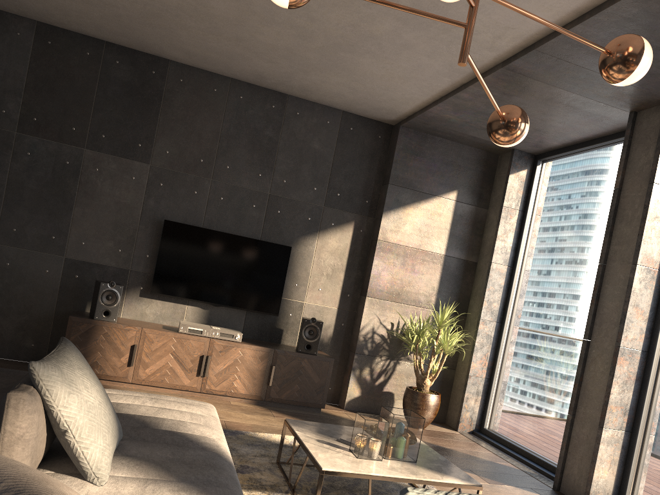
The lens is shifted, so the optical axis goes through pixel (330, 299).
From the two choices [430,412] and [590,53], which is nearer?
[590,53]

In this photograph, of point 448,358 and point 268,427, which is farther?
point 448,358

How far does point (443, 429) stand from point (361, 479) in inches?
94.9

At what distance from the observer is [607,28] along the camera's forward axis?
10.9ft

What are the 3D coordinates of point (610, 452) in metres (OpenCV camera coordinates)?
(2.04, 1.11, 4.14)

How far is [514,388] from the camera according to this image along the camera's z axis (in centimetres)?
566

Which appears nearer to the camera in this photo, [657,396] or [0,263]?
[657,396]

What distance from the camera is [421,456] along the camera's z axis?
11.3ft

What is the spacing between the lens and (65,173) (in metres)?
5.24

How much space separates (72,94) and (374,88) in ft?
9.06

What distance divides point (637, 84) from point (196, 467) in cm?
381

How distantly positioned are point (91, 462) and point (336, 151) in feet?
14.9

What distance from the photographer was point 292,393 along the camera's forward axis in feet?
17.8

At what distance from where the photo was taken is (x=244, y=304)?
5694mm

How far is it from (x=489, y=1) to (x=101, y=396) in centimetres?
305

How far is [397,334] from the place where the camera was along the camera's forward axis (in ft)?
19.1

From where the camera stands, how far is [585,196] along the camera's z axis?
17.0ft

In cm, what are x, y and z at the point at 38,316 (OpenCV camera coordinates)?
(-270, 16, 526)

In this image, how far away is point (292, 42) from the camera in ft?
14.7

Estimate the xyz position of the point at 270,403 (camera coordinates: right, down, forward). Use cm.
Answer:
(-57, 99, 541)

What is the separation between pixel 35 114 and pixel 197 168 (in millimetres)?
1484

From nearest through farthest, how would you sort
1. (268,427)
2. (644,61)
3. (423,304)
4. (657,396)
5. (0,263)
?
(644,61)
(657,396)
(268,427)
(0,263)
(423,304)

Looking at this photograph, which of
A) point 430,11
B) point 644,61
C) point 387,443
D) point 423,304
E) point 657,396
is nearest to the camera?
point 644,61
